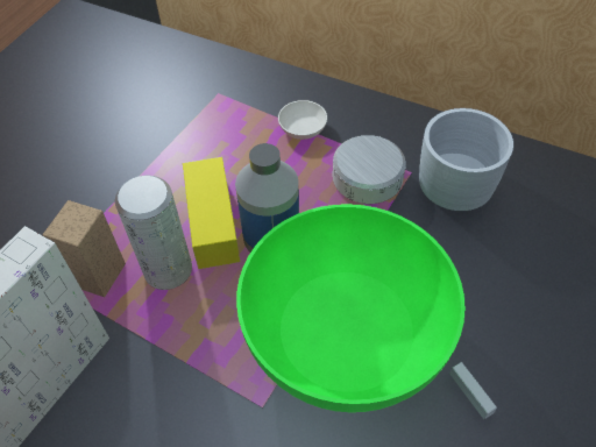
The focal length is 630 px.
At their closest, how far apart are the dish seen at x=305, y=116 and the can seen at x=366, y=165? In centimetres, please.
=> Approx. 4.3 cm.
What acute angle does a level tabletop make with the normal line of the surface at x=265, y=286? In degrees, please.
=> Approx. 34°.
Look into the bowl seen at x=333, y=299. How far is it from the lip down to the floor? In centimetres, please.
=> Approx. 7.0 cm.
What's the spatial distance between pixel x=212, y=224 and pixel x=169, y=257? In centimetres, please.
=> Approx. 6.6 cm.
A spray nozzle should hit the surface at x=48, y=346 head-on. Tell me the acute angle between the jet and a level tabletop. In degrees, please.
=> Approx. 0°.
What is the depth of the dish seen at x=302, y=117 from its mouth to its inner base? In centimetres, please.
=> Approx. 1.5 cm.
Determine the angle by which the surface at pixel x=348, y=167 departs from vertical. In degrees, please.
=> Approx. 90°.
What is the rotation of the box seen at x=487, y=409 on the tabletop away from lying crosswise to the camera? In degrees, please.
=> Approx. 60°.
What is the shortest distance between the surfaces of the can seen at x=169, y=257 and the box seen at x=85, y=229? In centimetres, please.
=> Approx. 2.3 cm.
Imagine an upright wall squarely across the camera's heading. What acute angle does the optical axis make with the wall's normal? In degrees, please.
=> Approx. 54°.
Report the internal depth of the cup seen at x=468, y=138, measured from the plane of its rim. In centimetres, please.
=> Approx. 6.8 cm.
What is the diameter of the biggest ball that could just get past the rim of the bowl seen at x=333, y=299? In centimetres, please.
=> Approx. 20.3 cm.
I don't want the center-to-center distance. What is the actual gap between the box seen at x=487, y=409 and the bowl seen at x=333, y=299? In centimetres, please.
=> Approx. 2.3 cm.
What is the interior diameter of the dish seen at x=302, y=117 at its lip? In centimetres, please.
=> Approx. 6.0 cm.
